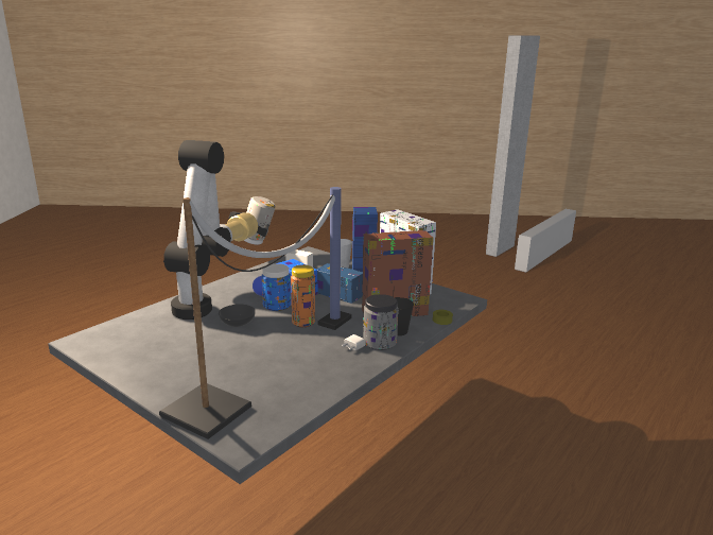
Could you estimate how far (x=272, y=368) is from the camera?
1288 millimetres

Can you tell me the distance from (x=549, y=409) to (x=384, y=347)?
1266mm

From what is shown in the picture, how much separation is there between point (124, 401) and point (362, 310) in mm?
643

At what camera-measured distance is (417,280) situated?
4.949ft

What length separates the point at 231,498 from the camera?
185.4 cm

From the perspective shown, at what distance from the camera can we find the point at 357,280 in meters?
1.610

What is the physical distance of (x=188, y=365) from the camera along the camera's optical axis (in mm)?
1293

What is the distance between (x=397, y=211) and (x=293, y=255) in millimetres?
354

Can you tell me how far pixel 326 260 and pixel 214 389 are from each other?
0.809 m

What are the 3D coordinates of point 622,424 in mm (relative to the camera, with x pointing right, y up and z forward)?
(1024, -603, 2268)

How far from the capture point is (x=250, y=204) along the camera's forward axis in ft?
5.890

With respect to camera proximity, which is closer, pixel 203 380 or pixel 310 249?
pixel 203 380

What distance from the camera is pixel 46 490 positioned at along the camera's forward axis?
1.863m

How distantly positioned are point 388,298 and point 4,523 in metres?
1.387

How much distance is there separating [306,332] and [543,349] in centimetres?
170.5

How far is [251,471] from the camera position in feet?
3.311

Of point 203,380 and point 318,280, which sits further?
point 318,280

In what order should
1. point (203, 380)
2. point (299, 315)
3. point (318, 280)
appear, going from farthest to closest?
1. point (318, 280)
2. point (299, 315)
3. point (203, 380)

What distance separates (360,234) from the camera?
5.652ft

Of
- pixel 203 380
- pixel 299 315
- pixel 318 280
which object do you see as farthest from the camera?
pixel 318 280

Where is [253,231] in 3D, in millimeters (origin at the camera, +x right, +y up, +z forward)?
(-312, 107, 1746)

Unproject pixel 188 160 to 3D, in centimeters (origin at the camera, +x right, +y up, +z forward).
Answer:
(-42.7, 27.1, 146.5)

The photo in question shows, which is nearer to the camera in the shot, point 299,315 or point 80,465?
point 299,315
